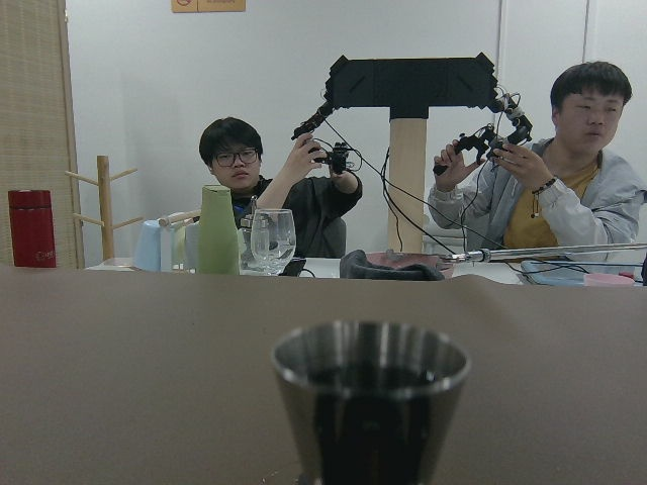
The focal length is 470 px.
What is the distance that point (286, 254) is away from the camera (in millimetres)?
790

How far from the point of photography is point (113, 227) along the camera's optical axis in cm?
109.3

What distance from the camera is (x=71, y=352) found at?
0.42 metres

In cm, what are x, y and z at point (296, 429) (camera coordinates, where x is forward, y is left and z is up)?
(22.7, 1.3, -8.9)

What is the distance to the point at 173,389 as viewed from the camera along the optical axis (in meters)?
0.35

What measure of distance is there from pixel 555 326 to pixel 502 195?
1.15m

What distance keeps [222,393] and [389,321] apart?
21.7 cm

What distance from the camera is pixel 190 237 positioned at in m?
0.86

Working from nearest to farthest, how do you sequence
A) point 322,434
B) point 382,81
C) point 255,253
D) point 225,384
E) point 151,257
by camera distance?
point 322,434, point 225,384, point 255,253, point 151,257, point 382,81

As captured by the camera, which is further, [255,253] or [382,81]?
[382,81]

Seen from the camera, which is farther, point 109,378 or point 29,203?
point 29,203

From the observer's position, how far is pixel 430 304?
0.57 metres

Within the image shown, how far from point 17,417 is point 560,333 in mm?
473

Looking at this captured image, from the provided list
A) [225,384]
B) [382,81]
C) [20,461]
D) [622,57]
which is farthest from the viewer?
[622,57]

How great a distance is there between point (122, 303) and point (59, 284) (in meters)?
0.16

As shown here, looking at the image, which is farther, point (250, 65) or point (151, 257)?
point (250, 65)

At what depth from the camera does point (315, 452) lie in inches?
8.35

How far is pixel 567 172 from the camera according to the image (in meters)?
1.42

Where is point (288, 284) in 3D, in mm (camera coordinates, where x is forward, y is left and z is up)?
(665, 50, -56)

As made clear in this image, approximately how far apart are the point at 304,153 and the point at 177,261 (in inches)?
24.31

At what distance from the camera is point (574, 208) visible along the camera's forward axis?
4.048 feet

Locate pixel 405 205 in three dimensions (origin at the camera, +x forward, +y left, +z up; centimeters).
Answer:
(126.3, -22.0, 10.6)

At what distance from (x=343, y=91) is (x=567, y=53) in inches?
68.93
